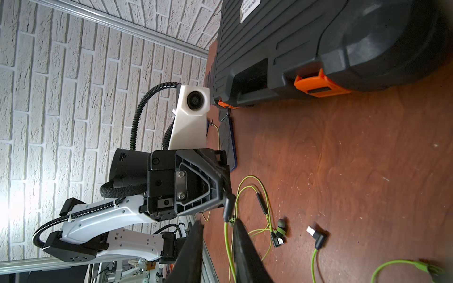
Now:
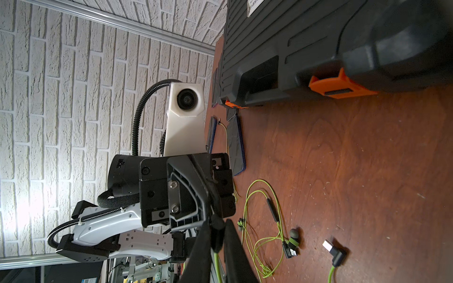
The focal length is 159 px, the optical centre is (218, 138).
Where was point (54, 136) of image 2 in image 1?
[39, 135]
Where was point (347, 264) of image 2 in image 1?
[327, 246]
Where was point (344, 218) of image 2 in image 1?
[325, 205]
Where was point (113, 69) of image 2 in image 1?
[105, 68]
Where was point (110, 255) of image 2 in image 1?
[97, 254]
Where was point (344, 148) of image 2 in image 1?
[325, 142]
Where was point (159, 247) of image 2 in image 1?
[149, 247]
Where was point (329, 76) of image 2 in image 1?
[310, 75]
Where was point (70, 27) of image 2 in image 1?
[61, 23]
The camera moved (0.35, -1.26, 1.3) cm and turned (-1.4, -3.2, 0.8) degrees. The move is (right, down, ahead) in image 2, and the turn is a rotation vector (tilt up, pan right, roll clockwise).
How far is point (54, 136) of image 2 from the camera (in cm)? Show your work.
Match in image 1: (39, 135)
Lens distortion: small
Corrected for the turn = (39, 135) rotated by (1.4, 3.2, -0.8) degrees = (58, 134)
Parallax in x = 58 - 54 = 4 px, too small to triangulate
Depth by eye ≈ 67.0 cm
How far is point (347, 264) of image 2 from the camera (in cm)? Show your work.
Match in image 1: (327, 246)
Lens distortion: small, but non-square pixels can throw off triangulation
Depth by eye ≈ 16.3 cm
